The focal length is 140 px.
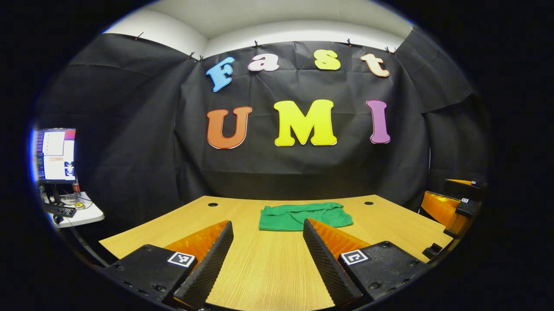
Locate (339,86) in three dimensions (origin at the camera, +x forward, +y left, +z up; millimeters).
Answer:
(621, -358, 447)

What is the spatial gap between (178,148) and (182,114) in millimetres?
264

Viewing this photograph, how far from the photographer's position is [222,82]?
2.423ft

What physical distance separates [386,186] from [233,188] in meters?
0.893

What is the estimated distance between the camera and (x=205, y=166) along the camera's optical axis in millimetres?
753

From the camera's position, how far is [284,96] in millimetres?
667

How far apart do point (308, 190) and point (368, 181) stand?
0.361 meters

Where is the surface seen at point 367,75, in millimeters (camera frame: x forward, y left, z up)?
(553, -549, 549)

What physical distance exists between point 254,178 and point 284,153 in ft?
0.703

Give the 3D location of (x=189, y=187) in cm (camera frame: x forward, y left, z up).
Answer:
(79.6, 59.2, -23.9)

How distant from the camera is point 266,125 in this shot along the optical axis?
0.702m

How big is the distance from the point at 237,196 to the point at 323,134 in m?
0.599

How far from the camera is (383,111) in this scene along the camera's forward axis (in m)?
0.558

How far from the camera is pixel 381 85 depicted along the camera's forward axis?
1.727 ft

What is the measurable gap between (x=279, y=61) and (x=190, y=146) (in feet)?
2.689

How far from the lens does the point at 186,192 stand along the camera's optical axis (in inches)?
31.30

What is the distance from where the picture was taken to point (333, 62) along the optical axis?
0.602 metres

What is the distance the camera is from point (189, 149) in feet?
2.492
